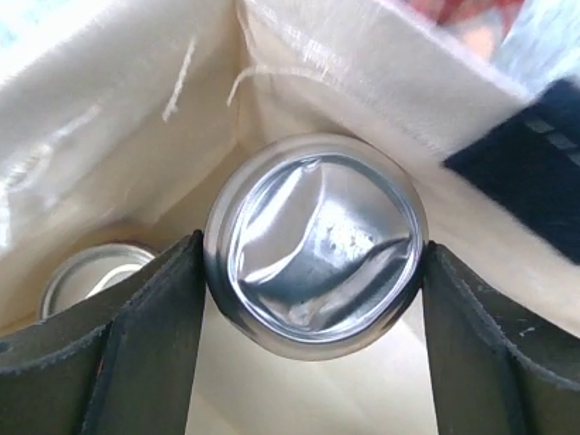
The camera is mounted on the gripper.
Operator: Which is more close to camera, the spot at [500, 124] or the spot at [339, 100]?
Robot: spot at [500, 124]
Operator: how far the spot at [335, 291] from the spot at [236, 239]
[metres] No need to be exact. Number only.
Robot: 0.03
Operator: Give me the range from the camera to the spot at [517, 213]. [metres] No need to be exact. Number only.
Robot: 0.11
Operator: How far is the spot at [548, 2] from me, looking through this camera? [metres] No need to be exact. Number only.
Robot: 0.36
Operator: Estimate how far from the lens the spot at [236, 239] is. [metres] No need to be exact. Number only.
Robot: 0.13
